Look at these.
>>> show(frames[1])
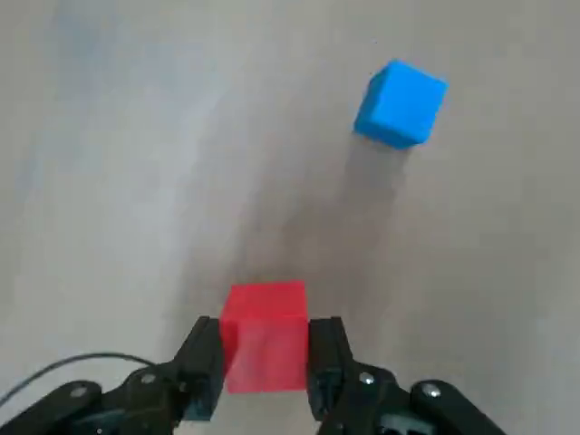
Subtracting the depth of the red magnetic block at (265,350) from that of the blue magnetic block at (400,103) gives 2.3 inches.
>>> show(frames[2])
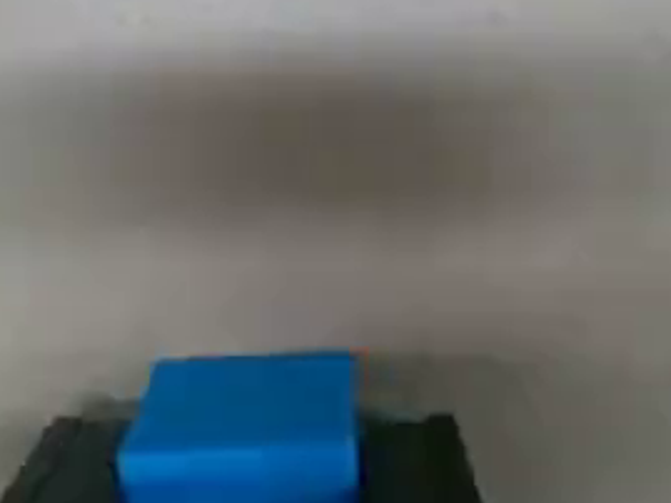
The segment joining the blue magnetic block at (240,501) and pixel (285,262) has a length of 1.9 inches.
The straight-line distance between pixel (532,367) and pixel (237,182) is 2.4 inches.
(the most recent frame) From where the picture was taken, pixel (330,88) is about 6.4 inches away.
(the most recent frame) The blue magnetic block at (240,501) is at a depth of 5.4 inches.
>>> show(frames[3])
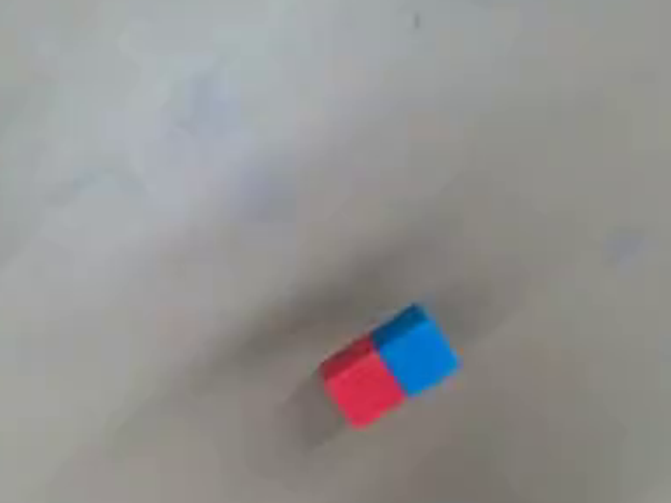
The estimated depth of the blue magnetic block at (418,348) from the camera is 14.7 inches.
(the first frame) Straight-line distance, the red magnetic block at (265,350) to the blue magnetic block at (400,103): 5.7 inches.
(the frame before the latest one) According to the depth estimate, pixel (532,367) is 7.0 inches from the camera.
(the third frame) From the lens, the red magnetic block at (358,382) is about 14.6 inches away.
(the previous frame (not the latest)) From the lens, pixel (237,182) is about 6.5 inches away.
